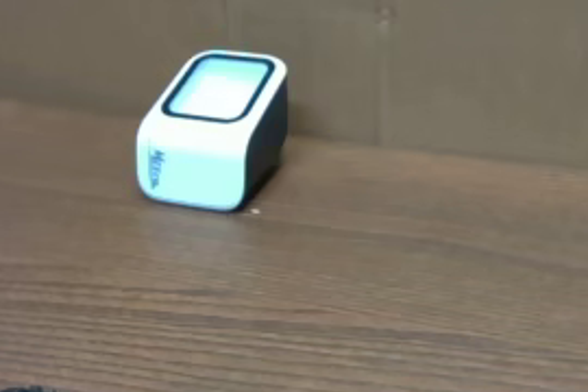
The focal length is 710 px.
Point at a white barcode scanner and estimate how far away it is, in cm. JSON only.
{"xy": [214, 127], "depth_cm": 52.2}
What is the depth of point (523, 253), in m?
0.49
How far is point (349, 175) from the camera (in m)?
0.60
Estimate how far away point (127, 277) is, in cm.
45.2
